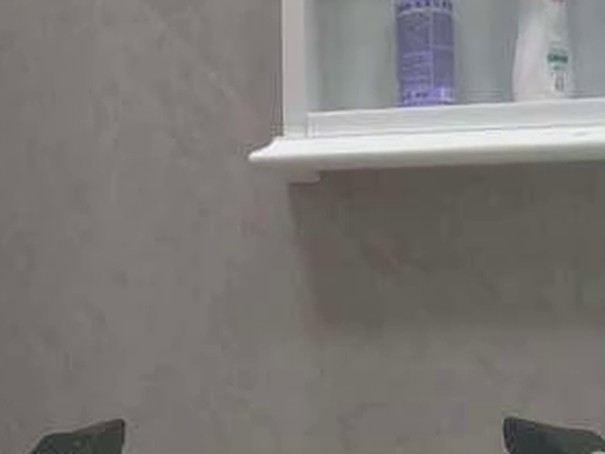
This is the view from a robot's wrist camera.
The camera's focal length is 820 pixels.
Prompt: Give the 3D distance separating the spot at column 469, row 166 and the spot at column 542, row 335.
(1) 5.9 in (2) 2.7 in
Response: (1) 5.9 in

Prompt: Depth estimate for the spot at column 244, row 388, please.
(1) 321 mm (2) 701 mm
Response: (2) 701 mm

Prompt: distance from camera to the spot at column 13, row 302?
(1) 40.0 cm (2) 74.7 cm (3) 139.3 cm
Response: (2) 74.7 cm

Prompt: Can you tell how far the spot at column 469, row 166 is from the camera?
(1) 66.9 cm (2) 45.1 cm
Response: (1) 66.9 cm

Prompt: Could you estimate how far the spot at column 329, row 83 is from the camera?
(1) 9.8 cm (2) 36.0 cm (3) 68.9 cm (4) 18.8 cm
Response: (3) 68.9 cm

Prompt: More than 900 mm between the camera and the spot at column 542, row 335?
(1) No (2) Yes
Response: (1) No

